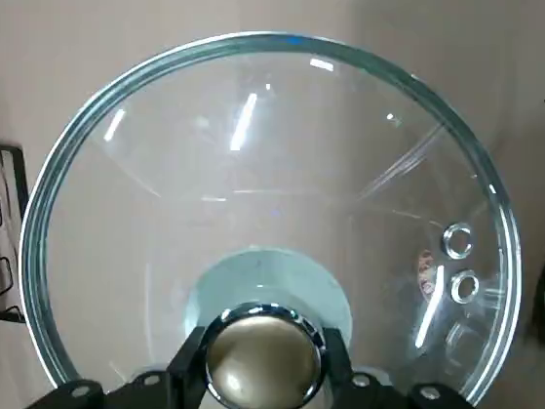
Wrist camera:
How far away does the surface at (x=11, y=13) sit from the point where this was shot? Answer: 0.385 metres
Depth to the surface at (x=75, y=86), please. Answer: 0.399 metres
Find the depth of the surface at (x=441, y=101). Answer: 0.183 metres
